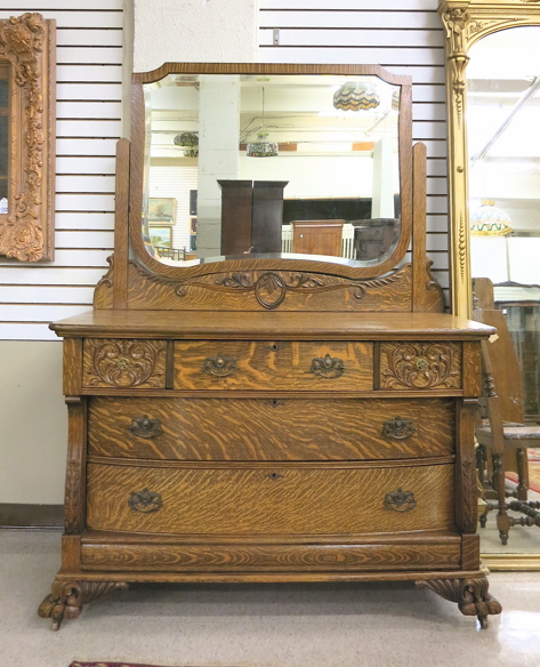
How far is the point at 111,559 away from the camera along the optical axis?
7.07 ft

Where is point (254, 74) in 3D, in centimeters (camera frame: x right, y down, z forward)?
(-7, -119, 283)

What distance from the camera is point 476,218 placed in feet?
9.46

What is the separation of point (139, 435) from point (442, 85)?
2.18m

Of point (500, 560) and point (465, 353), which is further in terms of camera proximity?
point (500, 560)

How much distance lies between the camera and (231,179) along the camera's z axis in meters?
2.81

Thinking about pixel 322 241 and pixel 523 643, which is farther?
pixel 322 241

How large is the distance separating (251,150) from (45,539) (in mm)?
2065

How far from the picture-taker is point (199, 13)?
288cm

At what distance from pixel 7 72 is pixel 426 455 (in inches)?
102

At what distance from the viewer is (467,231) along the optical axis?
2866mm

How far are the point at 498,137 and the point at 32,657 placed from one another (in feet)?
9.29

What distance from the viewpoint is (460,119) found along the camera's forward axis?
2.87 meters

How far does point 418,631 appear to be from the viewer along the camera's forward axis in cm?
219

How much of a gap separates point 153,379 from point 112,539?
0.57 m

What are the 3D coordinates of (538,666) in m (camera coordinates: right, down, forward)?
(0.86, 1.07, 1.99)

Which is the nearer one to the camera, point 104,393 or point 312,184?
point 104,393

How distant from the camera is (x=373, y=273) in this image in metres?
2.83

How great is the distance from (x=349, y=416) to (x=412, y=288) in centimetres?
89

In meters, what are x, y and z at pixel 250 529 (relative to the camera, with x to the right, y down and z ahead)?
(-0.07, 0.69, 2.20)

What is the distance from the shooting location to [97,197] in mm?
3016
